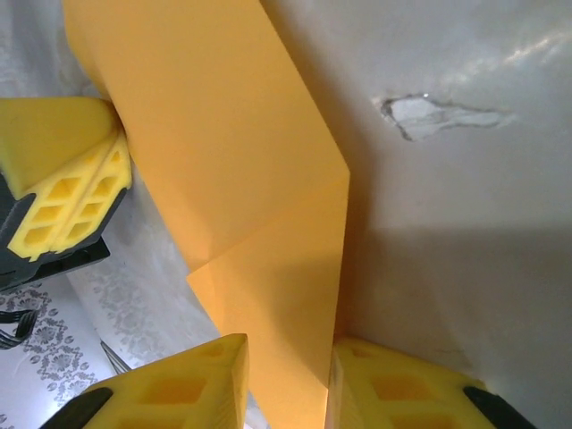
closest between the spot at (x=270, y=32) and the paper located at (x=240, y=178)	The spot at (x=270, y=32)
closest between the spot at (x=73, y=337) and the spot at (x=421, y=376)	The spot at (x=421, y=376)
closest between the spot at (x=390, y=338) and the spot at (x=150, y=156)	The spot at (x=390, y=338)
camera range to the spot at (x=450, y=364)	69 mm
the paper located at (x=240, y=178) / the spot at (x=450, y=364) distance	61 mm
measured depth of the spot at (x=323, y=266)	76 mm
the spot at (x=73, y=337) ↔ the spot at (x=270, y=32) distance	735 mm
